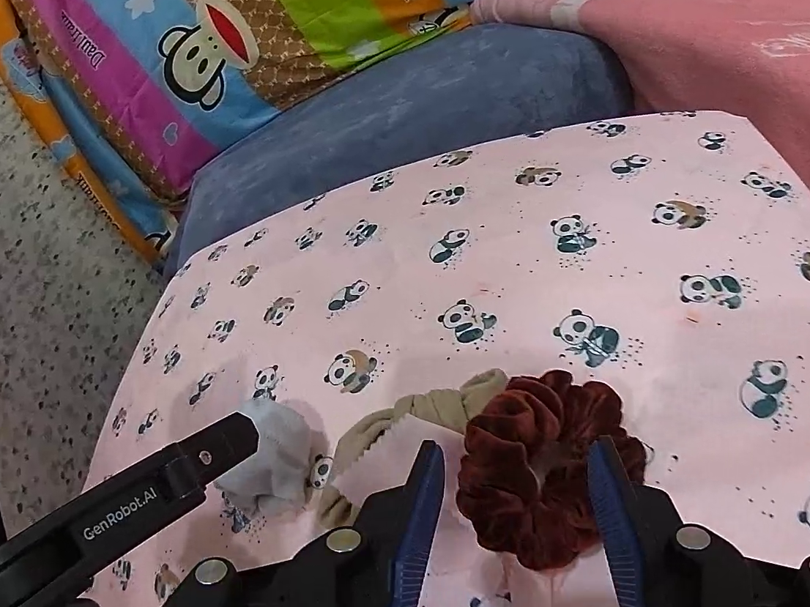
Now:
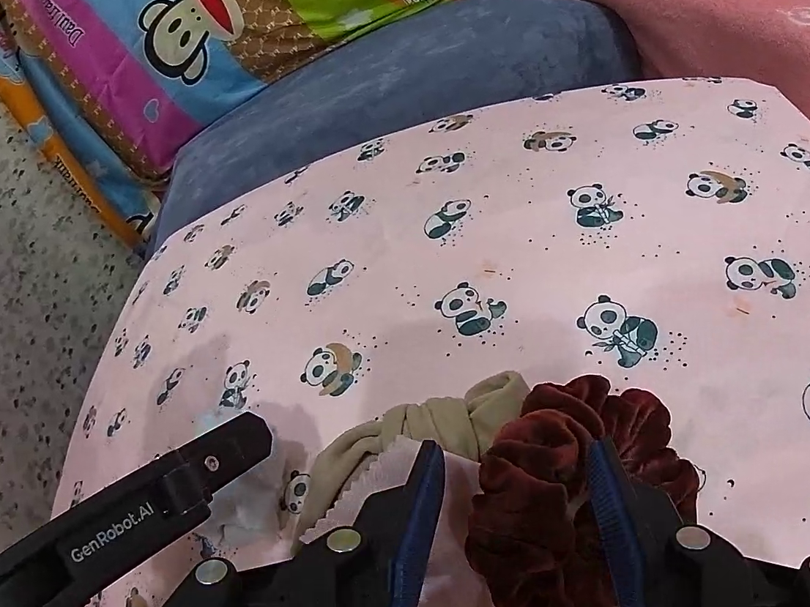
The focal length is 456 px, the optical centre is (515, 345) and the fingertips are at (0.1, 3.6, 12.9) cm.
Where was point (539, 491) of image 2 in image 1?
[504, 448]
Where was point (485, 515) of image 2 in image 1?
[467, 469]
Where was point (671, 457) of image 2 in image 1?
[622, 434]
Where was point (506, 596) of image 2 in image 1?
[484, 532]
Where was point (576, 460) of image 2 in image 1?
[533, 426]
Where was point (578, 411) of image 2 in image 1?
[541, 393]
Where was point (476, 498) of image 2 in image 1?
[462, 459]
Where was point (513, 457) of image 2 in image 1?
[484, 425]
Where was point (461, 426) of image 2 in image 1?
[456, 410]
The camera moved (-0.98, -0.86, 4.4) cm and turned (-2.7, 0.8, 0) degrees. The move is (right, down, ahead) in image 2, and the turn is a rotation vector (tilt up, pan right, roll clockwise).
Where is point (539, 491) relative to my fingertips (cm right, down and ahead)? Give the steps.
In image 1: (504, 448)
Lens distortion: small
With the camera's turn undone = (504, 448) rotated by (2.7, -0.8, 0) degrees = (498, 426)
Shift in y = 426 - 491 = -65 px
Pixels from centre = 426 - 345 = 81 px
Depth = (focal length * move down - pixels from centre * move ahead) / shift = (456 * (-0.86) - 81 * 4.4) / (-65) = (-392.16 - 356.4) / (-65) = -748.56 / (-65) = 11.5 cm
Right of the camera = (x - centre x) * depth / focal length = (539 - 515) * 11.5 / 456 = 0.6 cm
Down from the camera = (y - centre y) * depth / focal length = (491 - 345) * 11.5 / 456 = 3.7 cm
Offset = (right, down, depth) - fingertips = (0.6, 3.7, 11.5) - (0.1, 3.6, 12.9) = (0.5, 0.1, -1.4) cm
Between the fingers? yes
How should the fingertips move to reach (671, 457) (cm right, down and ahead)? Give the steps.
In image 1: (622, 434)
Lens distortion: too large to triangulate
Depth by eye ≈ 13.7 cm
Right of the camera ≈ 5.0 cm
Down from the camera ≈ 3.6 cm
Offset = (right, down, depth) - fingertips = (5.0, 3.6, 13.7) - (0.1, 3.6, 12.9) = (4.9, 0.0, 0.8) cm
Between the fingers? maybe
